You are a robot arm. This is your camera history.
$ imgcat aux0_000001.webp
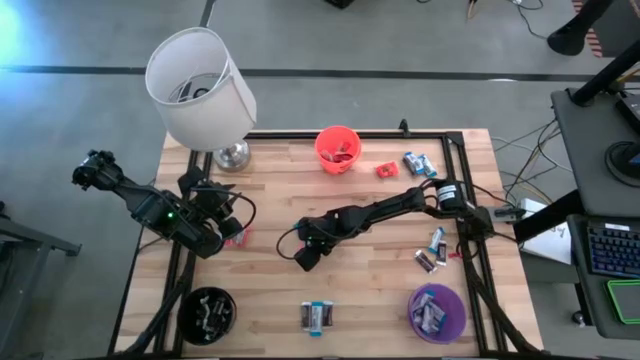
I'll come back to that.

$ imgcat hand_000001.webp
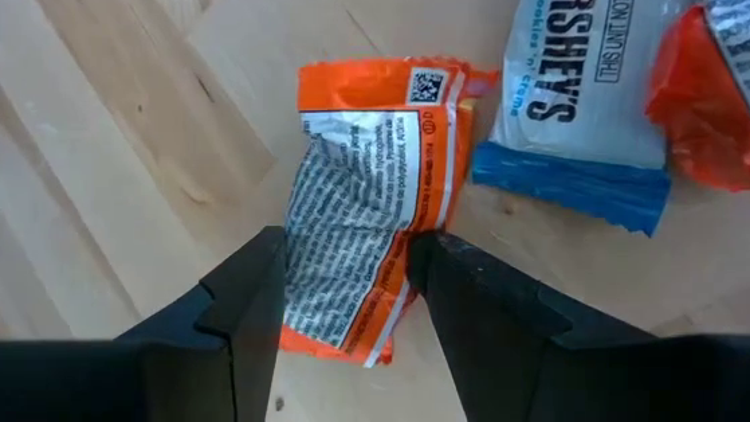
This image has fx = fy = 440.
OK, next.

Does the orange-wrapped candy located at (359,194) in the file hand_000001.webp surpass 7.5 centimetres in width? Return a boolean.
false
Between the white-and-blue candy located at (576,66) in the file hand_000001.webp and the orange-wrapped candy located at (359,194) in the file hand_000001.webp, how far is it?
around 4.5 centimetres
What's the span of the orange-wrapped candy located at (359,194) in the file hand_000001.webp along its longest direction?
around 6.8 centimetres
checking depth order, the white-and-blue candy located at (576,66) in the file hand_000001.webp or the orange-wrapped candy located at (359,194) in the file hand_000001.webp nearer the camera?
the white-and-blue candy
